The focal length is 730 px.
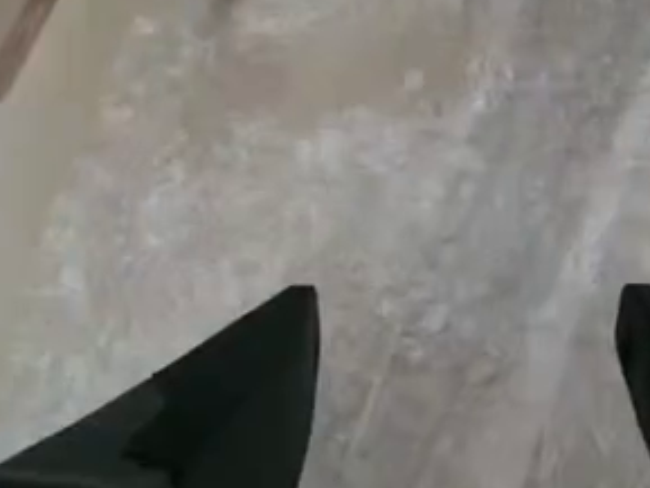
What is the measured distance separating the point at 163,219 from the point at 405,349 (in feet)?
0.252

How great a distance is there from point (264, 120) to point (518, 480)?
118mm

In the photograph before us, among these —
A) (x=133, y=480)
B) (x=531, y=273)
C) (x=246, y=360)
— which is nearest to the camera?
(x=133, y=480)

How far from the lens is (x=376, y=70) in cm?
20.5

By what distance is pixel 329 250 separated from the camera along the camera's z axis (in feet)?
0.657

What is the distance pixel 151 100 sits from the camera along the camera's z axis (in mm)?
216

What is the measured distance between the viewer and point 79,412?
20.7 centimetres

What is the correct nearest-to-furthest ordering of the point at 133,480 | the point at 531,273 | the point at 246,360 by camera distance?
the point at 133,480, the point at 246,360, the point at 531,273

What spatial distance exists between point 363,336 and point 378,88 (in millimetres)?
69

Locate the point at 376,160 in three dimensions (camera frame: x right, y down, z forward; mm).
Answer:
(15, -23, 201)

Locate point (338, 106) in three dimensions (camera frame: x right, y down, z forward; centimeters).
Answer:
(0.4, -3.9, 20.6)

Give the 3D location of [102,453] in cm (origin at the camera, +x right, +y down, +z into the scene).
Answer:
(-1.8, 1.7, 6.3)

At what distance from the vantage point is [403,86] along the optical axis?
203 millimetres

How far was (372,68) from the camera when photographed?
20.5cm

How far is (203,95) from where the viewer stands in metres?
0.213

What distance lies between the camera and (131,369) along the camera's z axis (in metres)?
0.206

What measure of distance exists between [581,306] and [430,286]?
40 millimetres

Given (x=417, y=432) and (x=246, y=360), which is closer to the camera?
(x=246, y=360)

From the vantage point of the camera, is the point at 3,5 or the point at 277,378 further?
the point at 3,5

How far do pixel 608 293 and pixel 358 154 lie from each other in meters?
0.077

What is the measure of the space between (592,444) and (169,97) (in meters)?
0.150

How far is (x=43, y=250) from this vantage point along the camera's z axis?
0.708 ft

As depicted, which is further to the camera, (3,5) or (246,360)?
(3,5)
